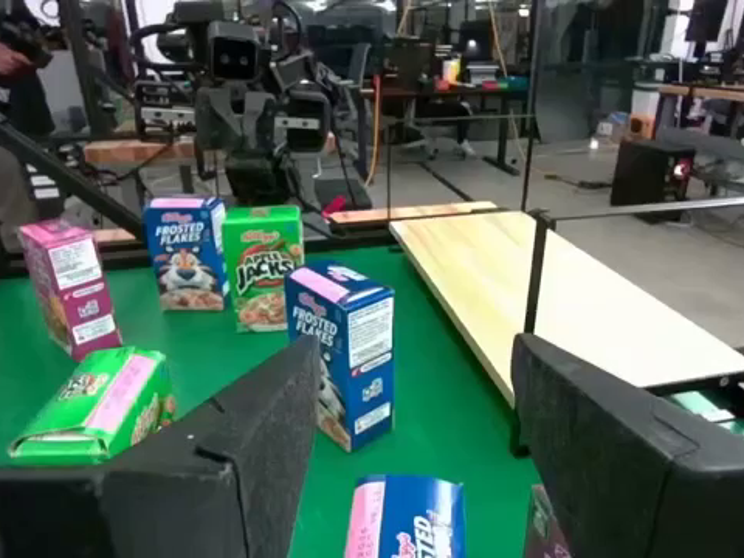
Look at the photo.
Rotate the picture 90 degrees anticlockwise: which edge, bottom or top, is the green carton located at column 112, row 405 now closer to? Bottom
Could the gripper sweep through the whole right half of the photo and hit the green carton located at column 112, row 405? No
